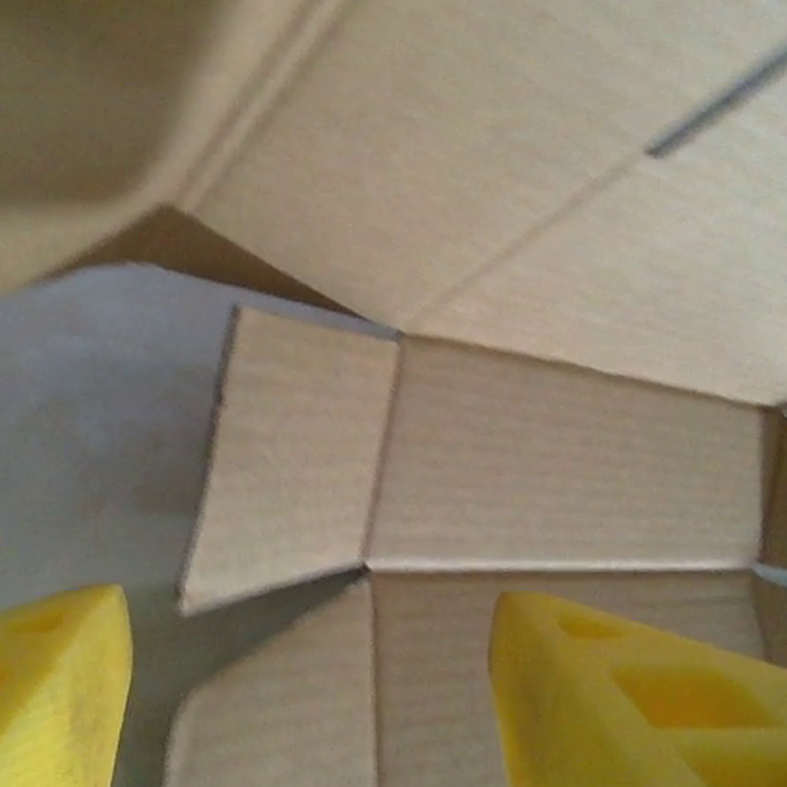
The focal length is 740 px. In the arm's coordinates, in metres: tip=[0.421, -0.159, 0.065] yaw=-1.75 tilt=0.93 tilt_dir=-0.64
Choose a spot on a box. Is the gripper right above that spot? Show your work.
Box: pixel (470, 473)
Where the gripper would land: (171, 623)
Gap right in the image ~ 0.066 m
Gap up in the image ~ 0.032 m
Image right, in the arm's axes = (cos(yaw), sin(yaw)) = (cos(-1.75), sin(-1.75)) = (-0.178, -0.984)
Image up, in the arm's axes = (-sin(yaw), cos(yaw)) = (0.984, -0.178)
Move = gap right * image right + gap up * image up = 0.066 * (-0.178, -0.984) + 0.032 * (0.984, -0.178) = (0.020, -0.071) m
Goal = tip + move = (0.421, -0.159) + (0.020, -0.071) = (0.441, -0.230) m
Distance to move = sqrt(0.020**2 + (-0.071)**2) = 0.074 m
Lined up (within 0.02 m)? 0.074 >= 0.02, so no
